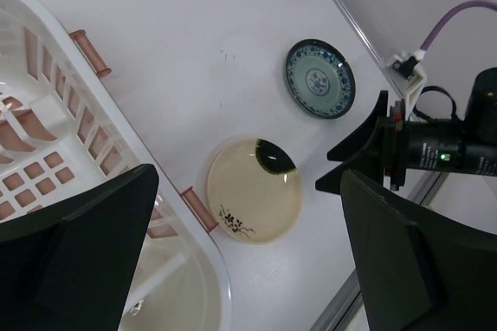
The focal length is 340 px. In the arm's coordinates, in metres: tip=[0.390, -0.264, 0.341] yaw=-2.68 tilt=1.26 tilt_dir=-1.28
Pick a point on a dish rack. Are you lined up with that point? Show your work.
Dish rack: at (59, 139)
Where the gripper would land if it went straight down: (163, 213)
Error right in the image ≈ -0.103 m
Error up in the image ≈ 0.090 m
Image right, in the arm's axes = (cos(yaw), sin(yaw)) = (cos(-2.68), sin(-2.68)) = (-0.895, -0.445)
Image up, in the arm's axes = (-sin(yaw), cos(yaw)) = (0.445, -0.895)
Move = error right × image right + error up × image up = -0.103 × (-0.895, -0.445) + 0.090 × (0.445, -0.895) = (0.132, -0.035) m
Target = tip + move = (0.390, -0.264) + (0.132, -0.035) = (0.522, -0.299) m
Length of the move = √(0.132² + (-0.035)²) = 0.137 m
Lined up (within 0.02 m)? 0.137 ≥ 0.02, so no
